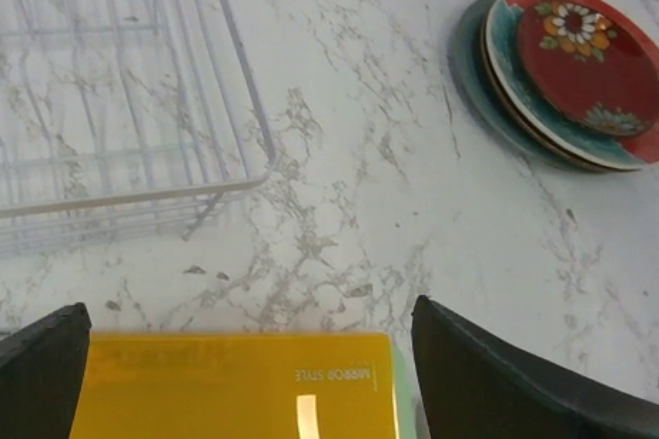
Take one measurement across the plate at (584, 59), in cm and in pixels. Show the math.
True size ≈ 16.3 cm
Edge pixels: (523, 11), (657, 115)
Size in pixels = √((657 - 523)² + (115 - 11)²) = 170 px
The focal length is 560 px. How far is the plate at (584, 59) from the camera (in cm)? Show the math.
Distance from the camera = focal length · true size / size in pixels = 560 · 16.3 / 170 = 53.7 cm
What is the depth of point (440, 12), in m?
0.574
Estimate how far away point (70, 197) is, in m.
0.395
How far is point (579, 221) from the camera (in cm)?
51.4
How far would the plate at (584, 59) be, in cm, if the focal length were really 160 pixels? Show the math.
Distance from the camera = focal length · true size / size in pixels = 160 · 16.3 / 170 = 15.3 cm
